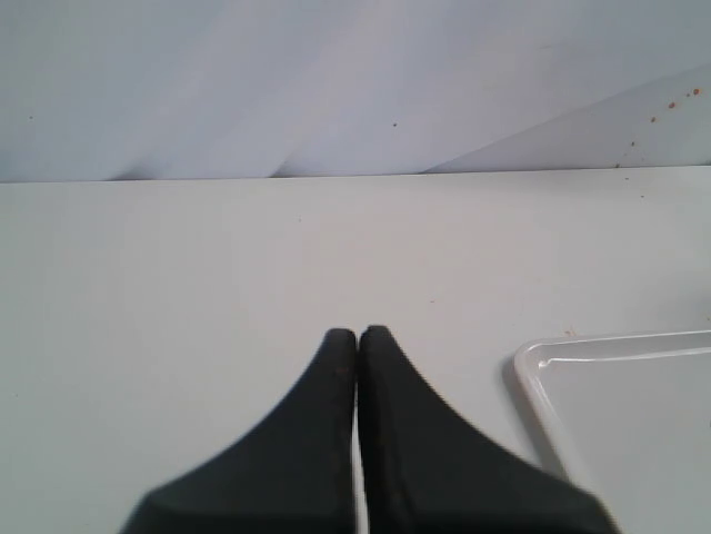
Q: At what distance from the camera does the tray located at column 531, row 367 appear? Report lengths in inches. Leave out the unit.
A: 15.4
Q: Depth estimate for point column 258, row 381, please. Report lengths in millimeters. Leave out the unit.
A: 391
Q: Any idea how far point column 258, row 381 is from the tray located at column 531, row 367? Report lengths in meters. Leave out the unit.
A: 0.195
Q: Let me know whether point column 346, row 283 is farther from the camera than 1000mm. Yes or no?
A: No.
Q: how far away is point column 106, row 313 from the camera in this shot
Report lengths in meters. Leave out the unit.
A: 0.461
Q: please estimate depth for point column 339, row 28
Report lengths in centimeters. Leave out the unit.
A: 58.4
